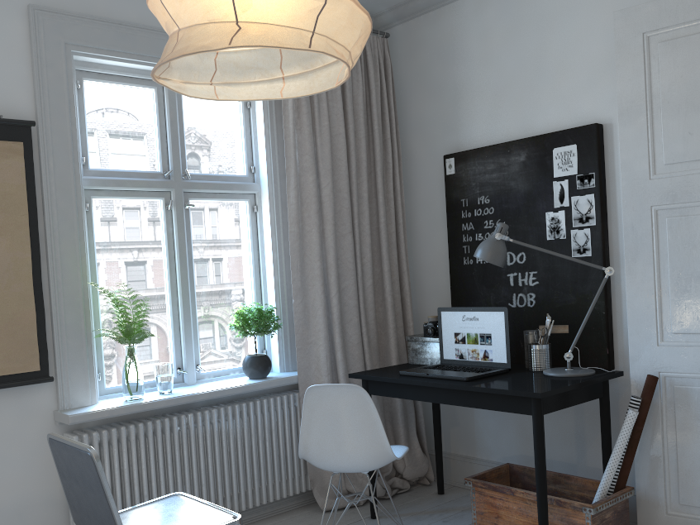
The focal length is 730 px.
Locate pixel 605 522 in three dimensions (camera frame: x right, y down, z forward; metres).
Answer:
(1.06, 1.08, 3.01)

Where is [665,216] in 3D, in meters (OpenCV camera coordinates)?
(1.34, -0.20, 3.16)

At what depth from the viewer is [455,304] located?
13.6 feet

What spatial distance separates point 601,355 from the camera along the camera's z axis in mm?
3492

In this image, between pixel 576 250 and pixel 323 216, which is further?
pixel 323 216

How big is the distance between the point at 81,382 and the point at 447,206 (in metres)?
2.16

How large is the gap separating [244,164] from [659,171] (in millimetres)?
2123

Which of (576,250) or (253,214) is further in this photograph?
(253,214)

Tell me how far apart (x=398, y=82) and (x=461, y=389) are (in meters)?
2.11

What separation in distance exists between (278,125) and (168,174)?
721 mm

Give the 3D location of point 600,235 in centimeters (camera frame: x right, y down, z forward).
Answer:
(118, -13, 348)

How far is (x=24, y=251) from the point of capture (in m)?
3.12

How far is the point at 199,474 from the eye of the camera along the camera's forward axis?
11.6 feet

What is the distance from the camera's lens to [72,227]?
3287 mm

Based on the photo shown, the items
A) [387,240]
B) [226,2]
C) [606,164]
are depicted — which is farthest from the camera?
[387,240]

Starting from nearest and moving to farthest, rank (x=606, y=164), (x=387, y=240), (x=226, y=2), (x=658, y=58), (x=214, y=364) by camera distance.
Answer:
1. (x=226, y=2)
2. (x=658, y=58)
3. (x=606, y=164)
4. (x=214, y=364)
5. (x=387, y=240)

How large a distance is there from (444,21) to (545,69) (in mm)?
766

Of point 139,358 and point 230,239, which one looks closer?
point 139,358

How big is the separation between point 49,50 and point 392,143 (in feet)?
6.35

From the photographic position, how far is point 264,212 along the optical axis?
4065 mm

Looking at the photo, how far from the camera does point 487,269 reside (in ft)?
13.1

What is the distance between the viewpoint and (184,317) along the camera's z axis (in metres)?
3.74

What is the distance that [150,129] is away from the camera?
147 inches
